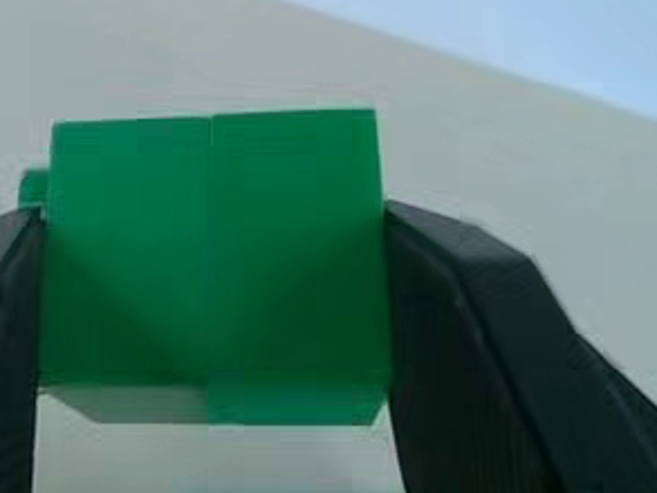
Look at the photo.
**Question:** Work out how far the green block @ x=211, y=267 is from the camera's viewpoint.
**Answer:** Roughly 9.3 centimetres.

**Question:** Depth of point x=39, y=189 from the viewer?
**Answer:** Roughly 10.2 centimetres.

**Question:** How much distance separates the camera from point x=54, y=202?
**Answer:** Roughly 9.4 centimetres.

**Question:** depth from camera for point x=537, y=276
**Answer:** Roughly 7.8 centimetres.

**Question:** In this photo, does point x=281, y=305 lie less than 7 centimetres from the point the shot was taken from? Yes or no?
**Answer:** No.

